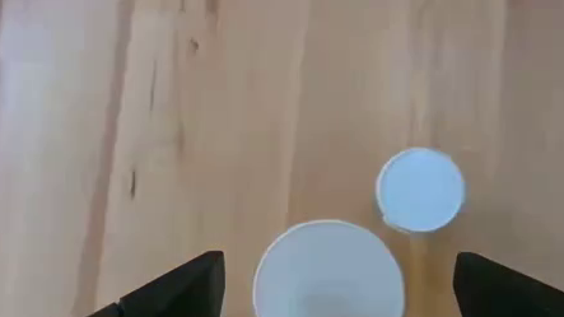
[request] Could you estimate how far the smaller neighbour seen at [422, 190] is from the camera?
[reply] 12.8 centimetres
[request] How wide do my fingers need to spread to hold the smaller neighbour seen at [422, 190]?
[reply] 2.7 centimetres
